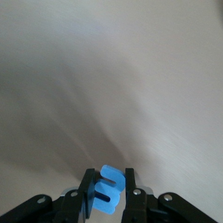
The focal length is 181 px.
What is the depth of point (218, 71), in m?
0.164
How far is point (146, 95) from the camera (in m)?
0.164
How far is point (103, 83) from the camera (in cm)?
16.3
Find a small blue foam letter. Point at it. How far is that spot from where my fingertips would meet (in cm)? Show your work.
Where the fingertips would meet: at (110, 177), depth ≈ 16.4 cm
Small blue foam letter: at (109, 193), depth ≈ 15.3 cm
Ahead = object depth - fingertip depth = 15.3 - 16.4 = -1.1 cm
Right of the fingertips ≈ 0.0 cm
Down from the fingertips ≈ 1.0 cm
Total distance = sqrt(ahead^2 + right^2 + down^2) = sqrt((-1.1)^2 + 0.0^2 + 1.0^2) = 1.5 cm
